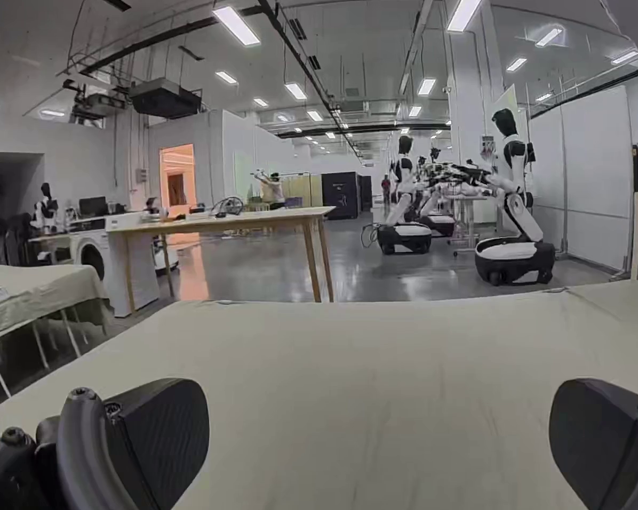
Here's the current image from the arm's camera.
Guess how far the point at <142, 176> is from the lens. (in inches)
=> 271.9 in from the camera.
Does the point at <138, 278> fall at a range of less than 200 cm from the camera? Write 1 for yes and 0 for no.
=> 0
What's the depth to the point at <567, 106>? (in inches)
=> 86.8 in, roughly.
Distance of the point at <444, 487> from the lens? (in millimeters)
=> Around 311 mm.
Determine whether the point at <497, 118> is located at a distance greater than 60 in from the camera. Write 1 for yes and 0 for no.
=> 1
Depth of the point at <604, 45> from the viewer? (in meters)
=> 3.947 m or so.
